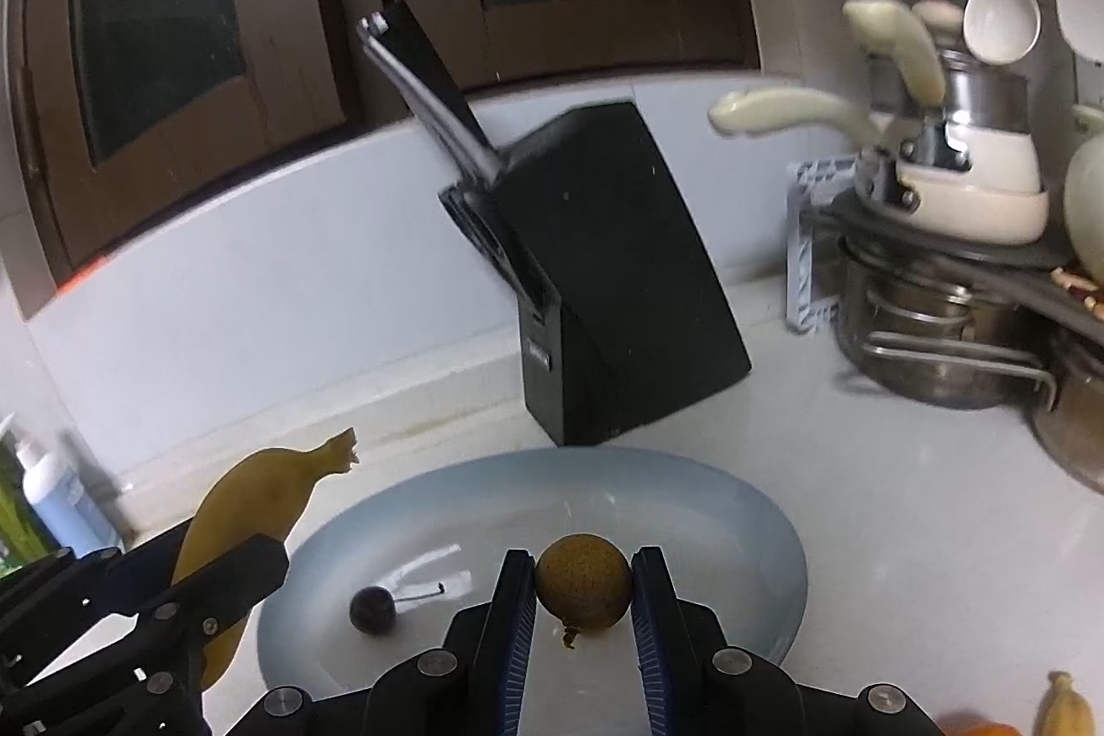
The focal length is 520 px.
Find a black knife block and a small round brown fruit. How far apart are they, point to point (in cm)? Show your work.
Black knife block: pixel (608, 270), depth ≈ 30.9 cm
Small round brown fruit: pixel (581, 584), depth ≈ 10.8 cm
Difference in the image plane ≈ 13.1 cm
Depth difference = 30.9 − 10.8 = 20.1 cm
Total distance = √(difference in the image plane² + depth difference²) = √(13.1² + 20.1²) = 24.0 cm
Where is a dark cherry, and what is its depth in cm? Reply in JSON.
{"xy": [367, 607], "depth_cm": 25.4}
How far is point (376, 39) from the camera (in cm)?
19.2
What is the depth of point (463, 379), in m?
0.426
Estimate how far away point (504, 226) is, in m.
0.276
